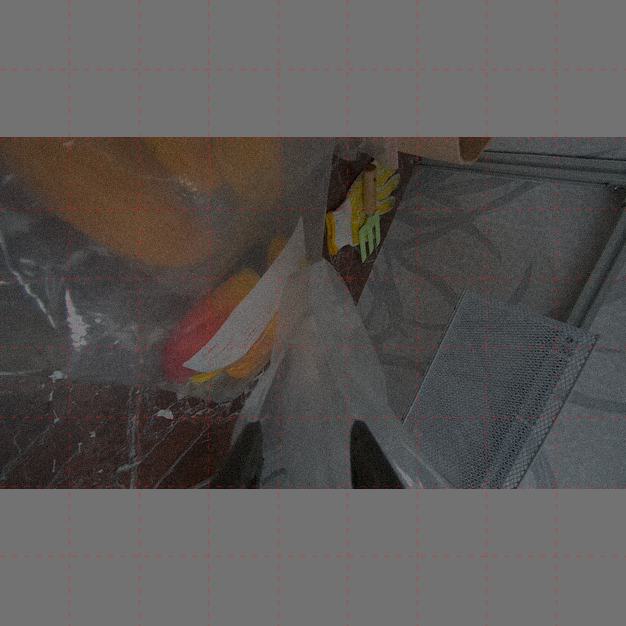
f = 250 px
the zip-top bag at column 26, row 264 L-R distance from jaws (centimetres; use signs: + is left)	+20
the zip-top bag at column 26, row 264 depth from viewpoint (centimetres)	18
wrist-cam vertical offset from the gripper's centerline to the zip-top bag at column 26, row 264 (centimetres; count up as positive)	+2
